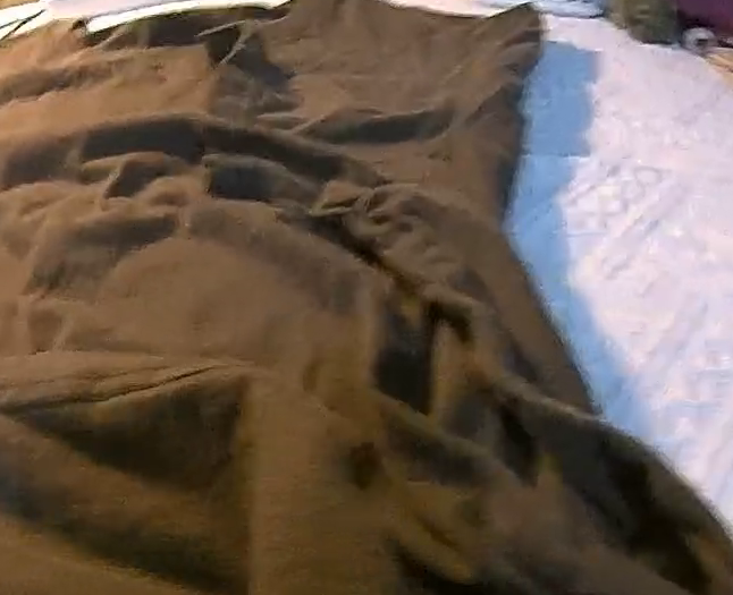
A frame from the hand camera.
Compute the depth of pixel column 653, row 36 in camera coordinates.
Roughly 41.1 cm.

Compute the depth of pixel column 276, row 576 in camera coordinates.
Roughly 10.4 cm.

Compute the depth of pixel column 243, row 474 in camera coordinates.
Roughly 13.4 cm.

